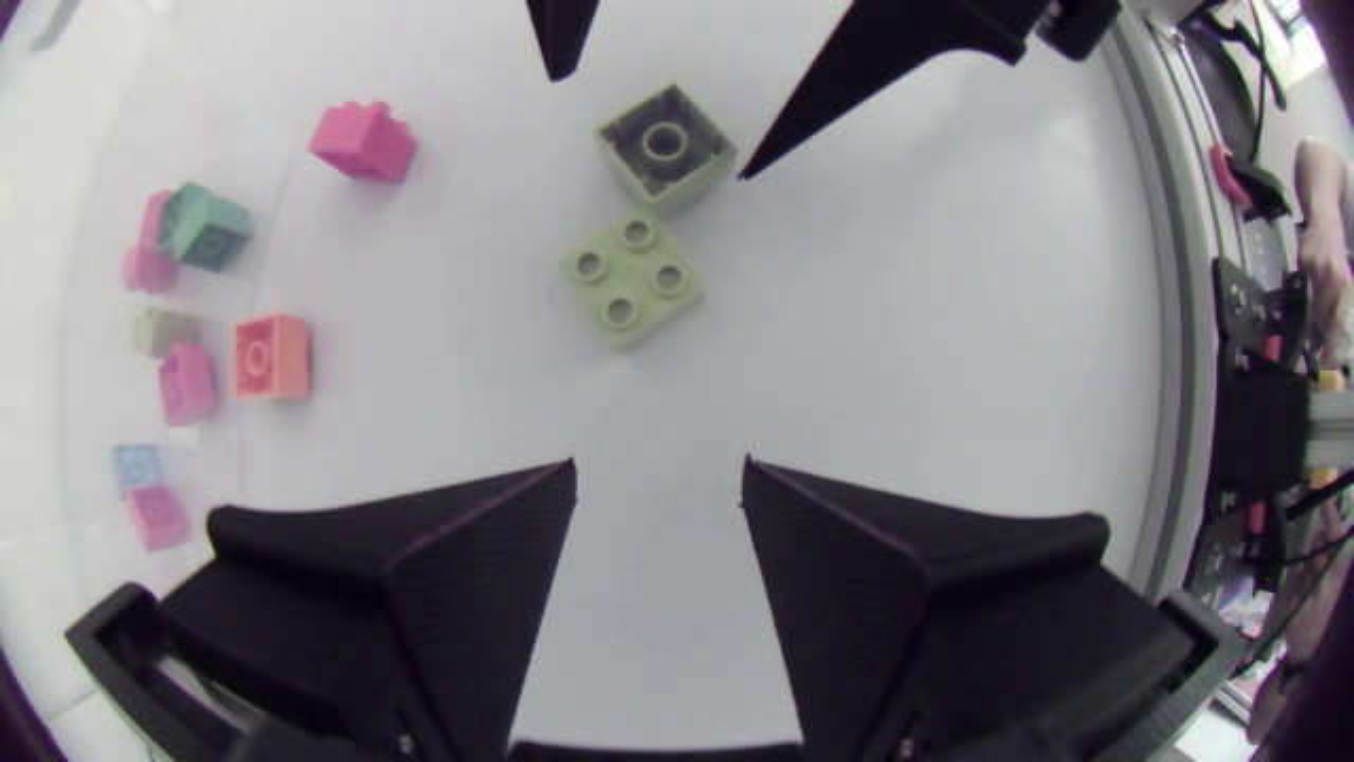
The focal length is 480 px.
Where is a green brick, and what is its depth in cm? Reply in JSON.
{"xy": [627, 271], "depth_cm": 13.3}
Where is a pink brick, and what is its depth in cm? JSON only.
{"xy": [364, 140], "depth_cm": 13.4}
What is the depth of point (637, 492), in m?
0.147
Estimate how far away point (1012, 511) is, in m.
0.137
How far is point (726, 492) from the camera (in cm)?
14.5
